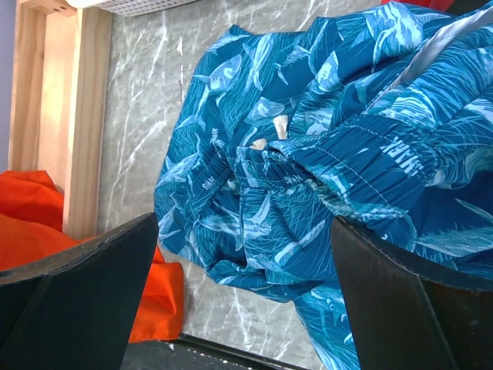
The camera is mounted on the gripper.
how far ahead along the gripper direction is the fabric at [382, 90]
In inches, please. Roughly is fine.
Approx. 4 inches.

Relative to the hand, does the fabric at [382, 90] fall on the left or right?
The answer is right.

